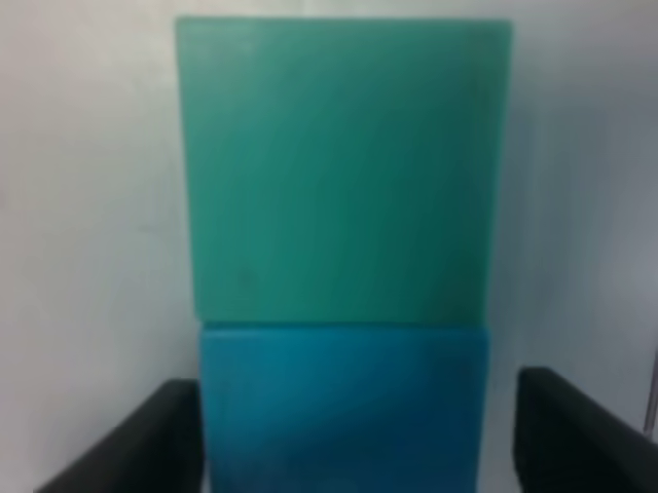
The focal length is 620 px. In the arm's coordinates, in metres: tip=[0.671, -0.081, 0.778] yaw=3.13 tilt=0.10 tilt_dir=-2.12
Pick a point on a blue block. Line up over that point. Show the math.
Blue block: pixel (344, 406)
Spot straight below the gripper: (344, 403)
Offset right in the image ≈ -0.003 m
Offset up in the image ≈ 0.015 m
Image right, in the arm's axes = (cos(yaw), sin(yaw)) = (cos(3.13), sin(3.13)) = (-1.000, 0.012)
Image up, in the arm's axes = (-sin(yaw), cos(yaw)) = (-0.012, -1.000)
Move = offset right * image right + offset up * image up = -0.003 * (-1.000, 0.012) + 0.015 * (-0.012, -1.000) = (0.003, -0.015) m
Target = tip + move = (0.671, -0.081) + (0.003, -0.015) = (0.674, -0.096) m
Distance to move = sqrt(0.003^2 + (-0.015)^2) = 0.015 m
Lined up already (within 0.02 m)? 0.015 < 0.02, so yes
